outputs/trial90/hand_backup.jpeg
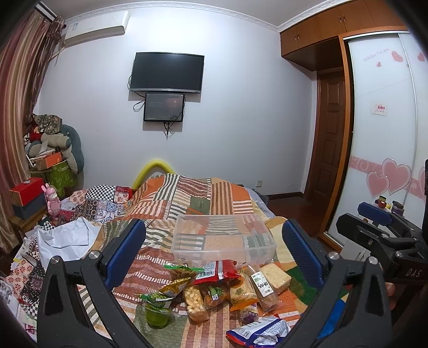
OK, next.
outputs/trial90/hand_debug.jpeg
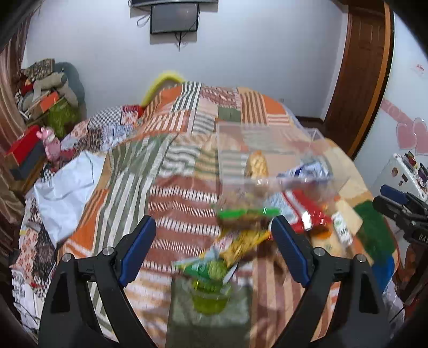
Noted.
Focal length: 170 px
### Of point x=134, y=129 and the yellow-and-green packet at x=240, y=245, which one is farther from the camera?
point x=134, y=129

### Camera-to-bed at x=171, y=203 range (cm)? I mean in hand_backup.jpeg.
73.1

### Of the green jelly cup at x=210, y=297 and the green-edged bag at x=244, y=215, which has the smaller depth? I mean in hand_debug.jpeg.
green jelly cup

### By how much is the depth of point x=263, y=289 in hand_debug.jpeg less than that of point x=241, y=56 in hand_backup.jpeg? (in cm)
140.2

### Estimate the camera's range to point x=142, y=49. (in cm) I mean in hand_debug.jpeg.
102.5

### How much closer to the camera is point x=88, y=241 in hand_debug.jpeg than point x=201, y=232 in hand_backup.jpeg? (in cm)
27.6

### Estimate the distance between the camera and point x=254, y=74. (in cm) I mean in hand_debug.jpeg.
145.3

